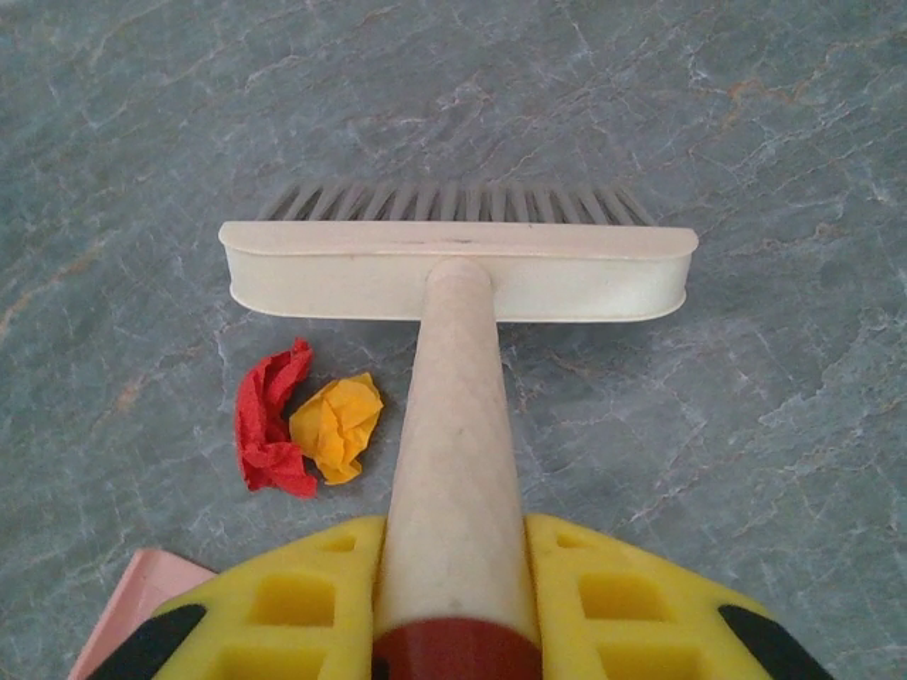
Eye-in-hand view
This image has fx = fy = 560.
In your own frame, how far and which ways do you need to move to touch the brush at column 458, row 269 (meters)? Round it.
Answer: 0.00 m left, then 0.02 m up, then 0.08 m forward.
